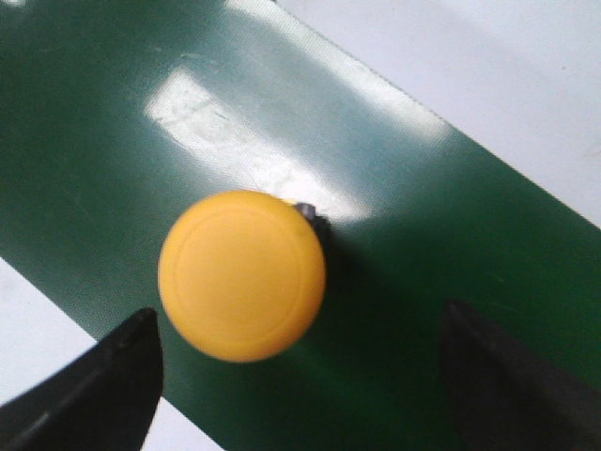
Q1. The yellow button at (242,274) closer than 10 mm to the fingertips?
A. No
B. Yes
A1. A

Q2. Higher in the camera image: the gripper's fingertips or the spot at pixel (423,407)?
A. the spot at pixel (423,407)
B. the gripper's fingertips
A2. B

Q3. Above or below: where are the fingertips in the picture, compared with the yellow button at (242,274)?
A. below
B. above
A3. A

